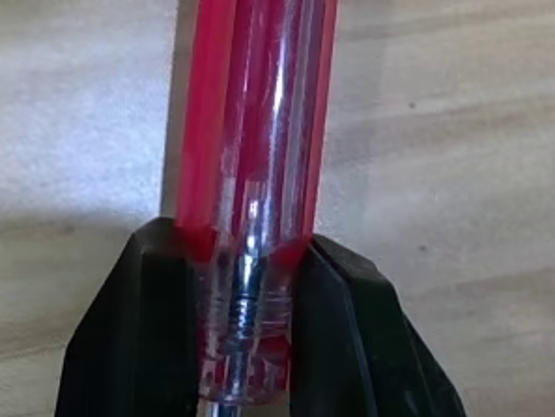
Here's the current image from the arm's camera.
<question>Is the red-handled screwdriver at <253, 100> less than 20cm out from the lens?</question>
<answer>yes</answer>
<question>At what distance from the camera does the spot at pixel <152, 122> appear in cm?</question>
<answer>12.4cm</answer>
<question>How far is the spot at pixel <189, 262> from the red-handled screwdriver at <253, 100> in cm?</question>
<answer>2.6cm</answer>
<question>Seen from the camera, which is farther off, the spot at pixel <292, 318> or the spot at pixel <522, 264>?</question>
<answer>the spot at pixel <522, 264></answer>
<question>Taking depth into account, what's the distance between the spot at pixel <36, 238> and the spot at pixel <118, 156> in cm?</question>
<answer>1.9cm</answer>
<question>Report the depth value at the spot at pixel <36, 238>. (Unit: cm)</question>
<answer>11.7cm</answer>
<question>Is the spot at pixel <118, 156> at less than 9cm from the camera?</question>
<answer>no</answer>
<question>need distance the spot at pixel <152, 122> to the spot at pixel <292, 318>
(Unit: cm)</question>
<answer>4.1cm</answer>
